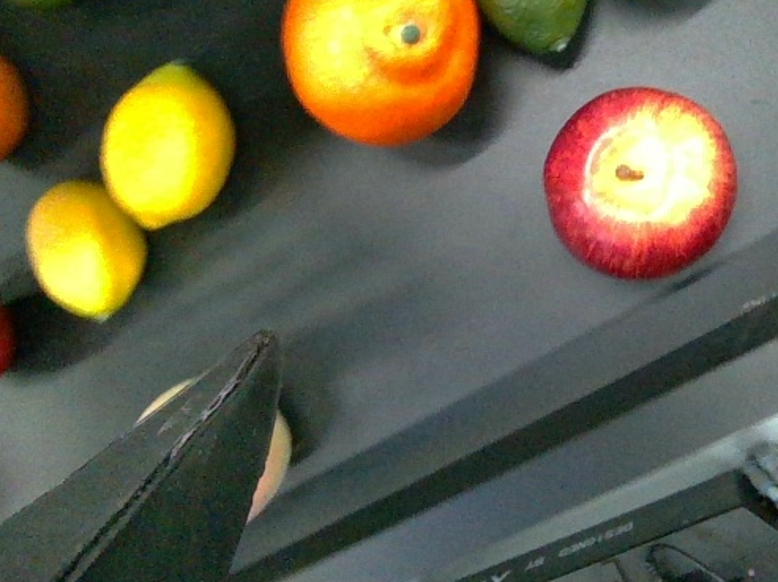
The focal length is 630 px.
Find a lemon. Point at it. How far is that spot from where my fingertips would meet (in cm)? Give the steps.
Where the fingertips would meet: pixel (530, 357), depth ≈ 10.0 cm
Lemon: pixel (168, 153), depth ≈ 32.5 cm
Forward = object depth − fingertip depth = 32.5 − 10.0 = 22.5 cm
Right of the fingertips ≈ -17.0 cm
Down from the fingertips ≈ -5.5 cm
Straight-line distance = √(forward² + right² + down²) = √(22.5² + (-17.0)² + (-5.5)²) = 28.7 cm
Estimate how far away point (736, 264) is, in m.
0.291
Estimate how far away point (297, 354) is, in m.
0.359
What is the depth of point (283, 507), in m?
0.364
